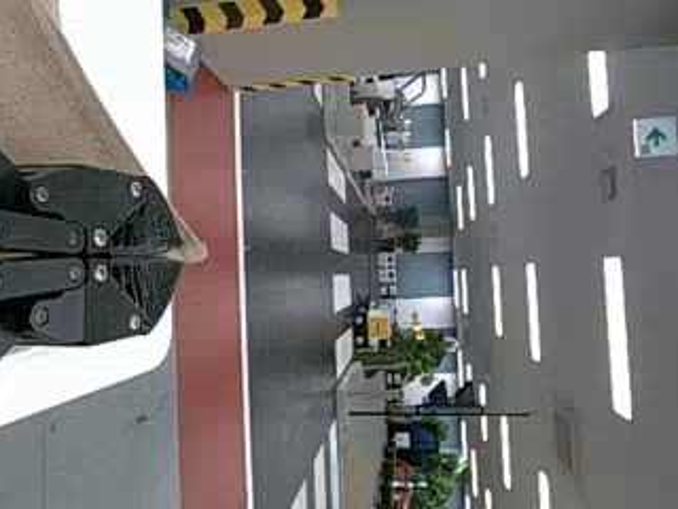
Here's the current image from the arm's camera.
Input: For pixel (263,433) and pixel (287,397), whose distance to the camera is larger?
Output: Pixel (287,397)
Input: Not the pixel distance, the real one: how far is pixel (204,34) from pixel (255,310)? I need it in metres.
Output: About 1.84 m
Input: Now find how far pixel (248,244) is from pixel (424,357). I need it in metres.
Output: About 6.32 m
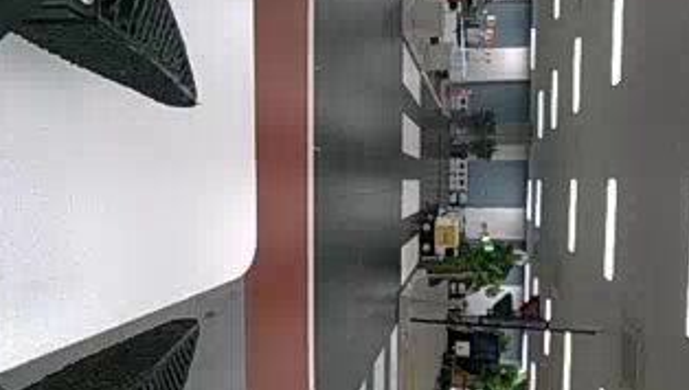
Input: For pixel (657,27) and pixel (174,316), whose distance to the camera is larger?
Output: Pixel (657,27)
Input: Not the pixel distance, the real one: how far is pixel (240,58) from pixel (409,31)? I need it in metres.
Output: About 6.82 m
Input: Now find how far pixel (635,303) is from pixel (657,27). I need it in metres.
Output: About 2.79 m
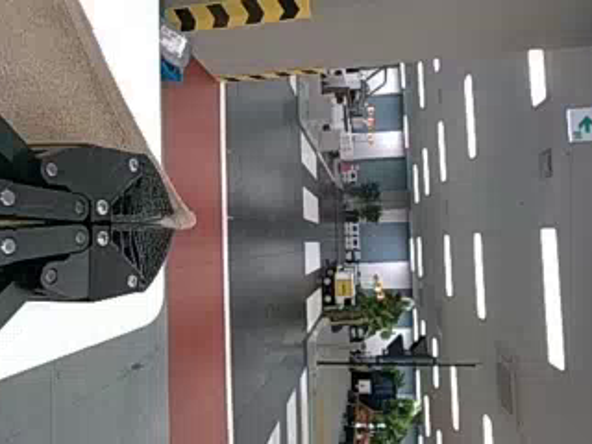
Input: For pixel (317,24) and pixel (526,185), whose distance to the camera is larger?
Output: Pixel (526,185)
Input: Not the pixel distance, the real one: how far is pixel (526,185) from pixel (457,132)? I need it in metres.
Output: About 3.30 m
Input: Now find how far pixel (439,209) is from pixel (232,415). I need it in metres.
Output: About 7.18 m
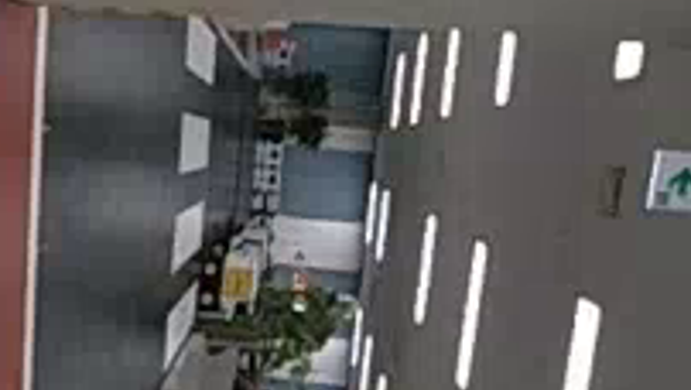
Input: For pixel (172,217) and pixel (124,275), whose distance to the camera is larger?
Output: Pixel (172,217)
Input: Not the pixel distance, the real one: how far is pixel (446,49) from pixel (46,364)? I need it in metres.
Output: About 7.04 m
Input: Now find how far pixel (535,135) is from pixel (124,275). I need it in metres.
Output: About 3.03 m
